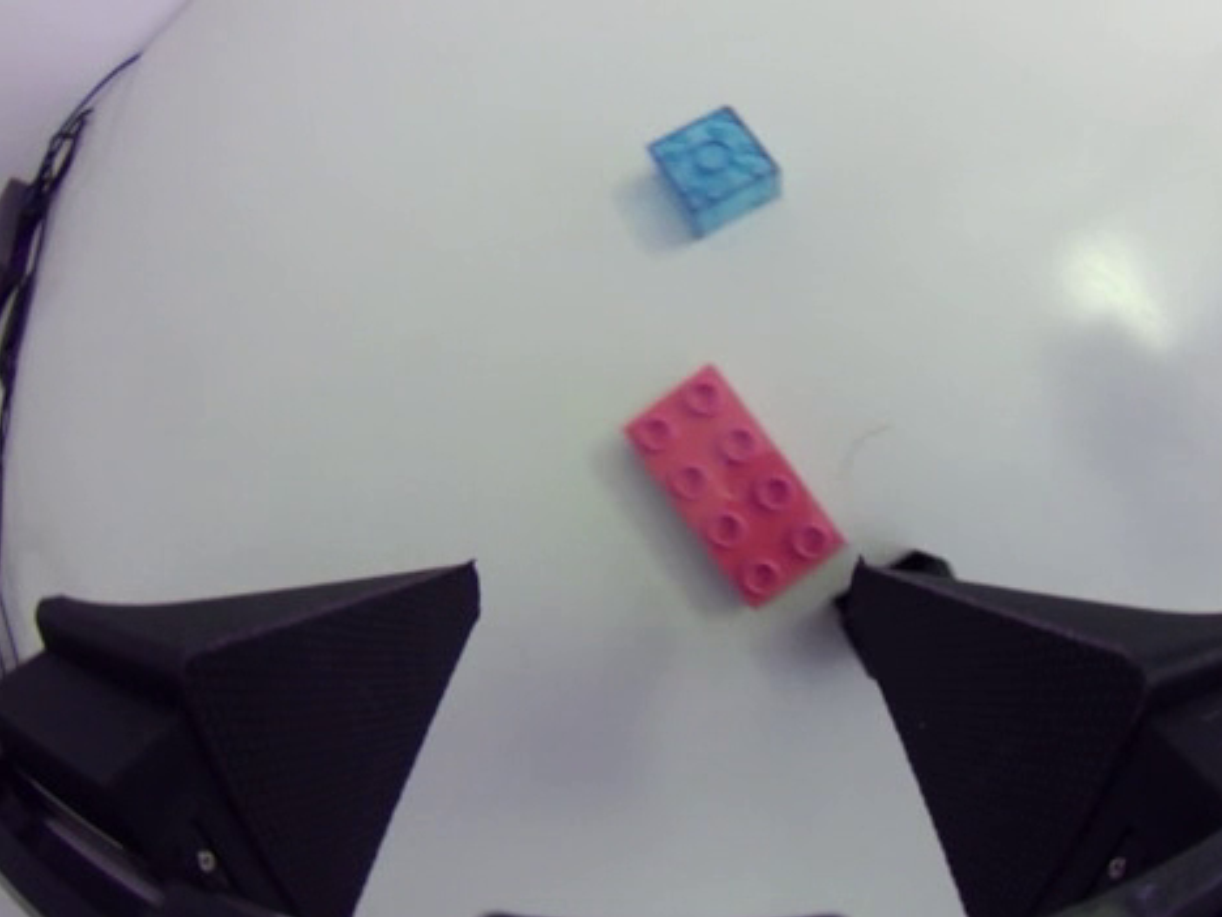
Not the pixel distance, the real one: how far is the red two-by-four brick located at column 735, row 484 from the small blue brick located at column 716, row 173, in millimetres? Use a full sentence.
The distance from the red two-by-four brick located at column 735, row 484 to the small blue brick located at column 716, row 173 is 93 mm.
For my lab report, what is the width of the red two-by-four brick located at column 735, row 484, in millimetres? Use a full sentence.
A grasp on the red two-by-four brick located at column 735, row 484 requires a jaw opening of about 32 mm.
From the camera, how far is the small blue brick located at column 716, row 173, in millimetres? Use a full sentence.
The estimated depth of the small blue brick located at column 716, row 173 from the camera is 168 mm.
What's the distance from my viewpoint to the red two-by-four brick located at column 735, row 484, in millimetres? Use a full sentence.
The red two-by-four brick located at column 735, row 484 appears at a camera distance of 154 mm.
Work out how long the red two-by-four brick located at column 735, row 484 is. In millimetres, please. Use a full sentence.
Along its longest axis, the red two-by-four brick located at column 735, row 484 measures 61 mm.
